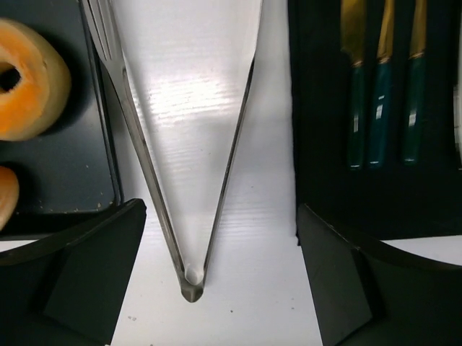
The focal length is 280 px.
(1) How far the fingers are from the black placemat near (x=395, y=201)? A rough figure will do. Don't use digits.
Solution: One hundred seventy-four millimetres.
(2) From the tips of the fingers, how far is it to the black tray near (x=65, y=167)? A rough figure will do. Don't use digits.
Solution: One hundred eighty millimetres.
